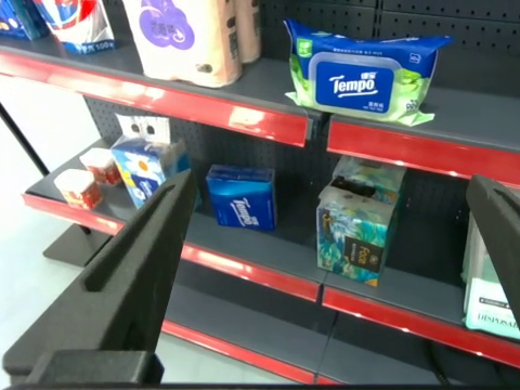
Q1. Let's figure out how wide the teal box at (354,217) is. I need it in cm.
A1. 13.5 cm

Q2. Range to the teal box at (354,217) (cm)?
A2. 62.6 cm

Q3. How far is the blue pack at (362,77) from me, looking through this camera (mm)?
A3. 429 mm

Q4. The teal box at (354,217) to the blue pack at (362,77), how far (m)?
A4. 0.266 m

